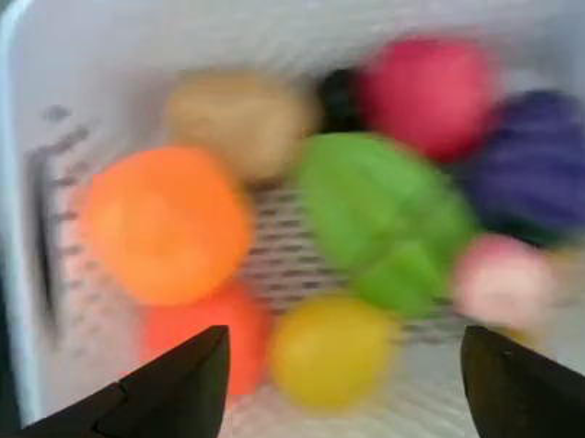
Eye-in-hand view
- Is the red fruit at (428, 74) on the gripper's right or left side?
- right
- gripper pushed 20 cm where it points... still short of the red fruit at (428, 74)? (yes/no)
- no
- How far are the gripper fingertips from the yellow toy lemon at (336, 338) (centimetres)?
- 4.8 cm
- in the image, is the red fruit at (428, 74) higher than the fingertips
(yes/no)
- yes
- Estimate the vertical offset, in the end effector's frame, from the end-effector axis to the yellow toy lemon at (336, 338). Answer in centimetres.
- down by 2.1 cm
